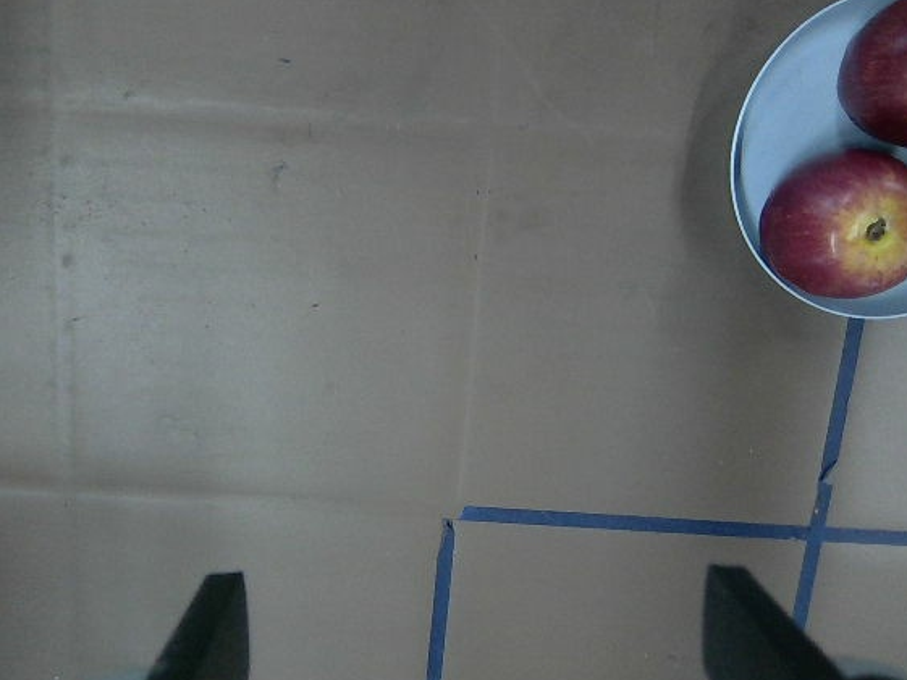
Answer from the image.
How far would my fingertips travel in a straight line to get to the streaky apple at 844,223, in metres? 0.315 m
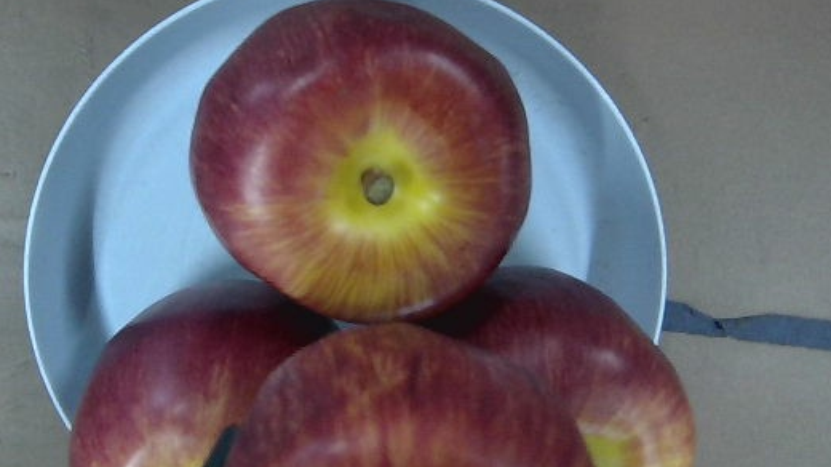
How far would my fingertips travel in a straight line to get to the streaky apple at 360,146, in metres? 0.068 m
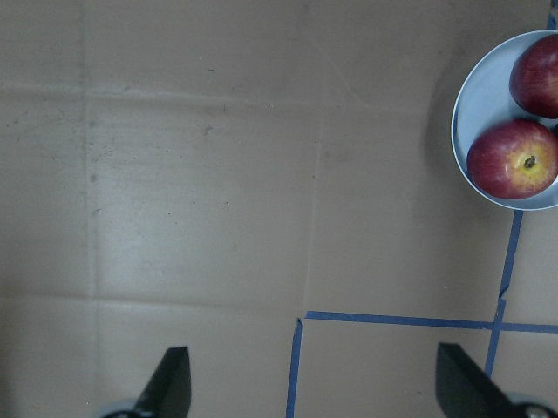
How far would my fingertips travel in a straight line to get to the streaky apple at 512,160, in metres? 0.315 m
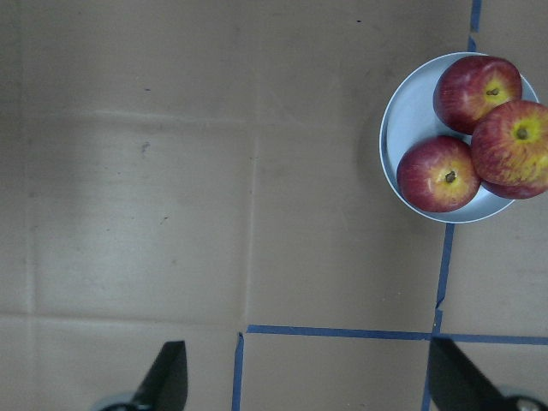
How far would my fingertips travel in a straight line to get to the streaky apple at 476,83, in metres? 0.323 m
